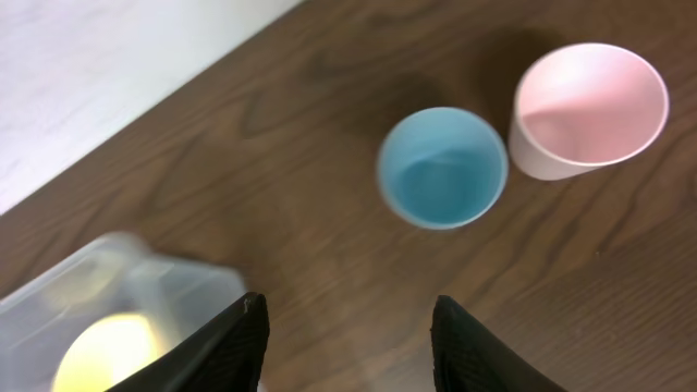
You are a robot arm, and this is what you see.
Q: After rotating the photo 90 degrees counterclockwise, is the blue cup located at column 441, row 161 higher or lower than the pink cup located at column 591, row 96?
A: lower
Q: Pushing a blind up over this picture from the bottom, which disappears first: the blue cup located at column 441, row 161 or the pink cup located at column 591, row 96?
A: the blue cup
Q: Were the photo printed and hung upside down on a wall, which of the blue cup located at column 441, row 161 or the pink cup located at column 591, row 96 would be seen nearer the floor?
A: the pink cup
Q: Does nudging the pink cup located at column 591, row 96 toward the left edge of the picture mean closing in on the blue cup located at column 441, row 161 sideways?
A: yes
